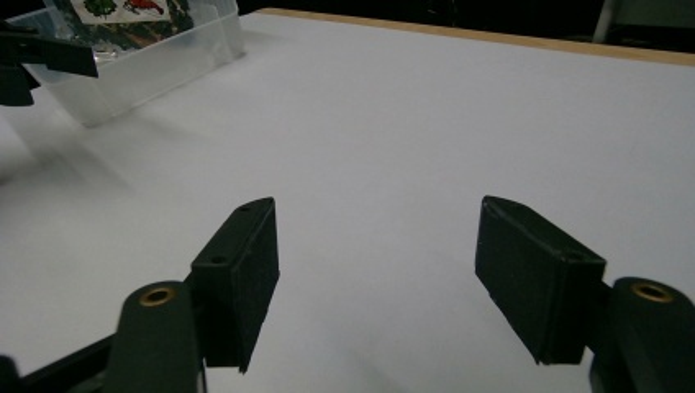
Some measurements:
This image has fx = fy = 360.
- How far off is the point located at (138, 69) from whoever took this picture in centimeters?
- 37.2cm
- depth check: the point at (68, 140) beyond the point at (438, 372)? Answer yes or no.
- yes
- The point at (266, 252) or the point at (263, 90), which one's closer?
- the point at (266, 252)
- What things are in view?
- Black gripper fingers, a white surface with a wooden edge, and a clear plastic container with a patterned item in it.
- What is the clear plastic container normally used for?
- Storing or holding things
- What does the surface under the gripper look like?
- A plain white tabletop
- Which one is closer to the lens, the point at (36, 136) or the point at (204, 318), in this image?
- the point at (204, 318)
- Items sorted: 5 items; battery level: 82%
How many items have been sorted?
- 5 items
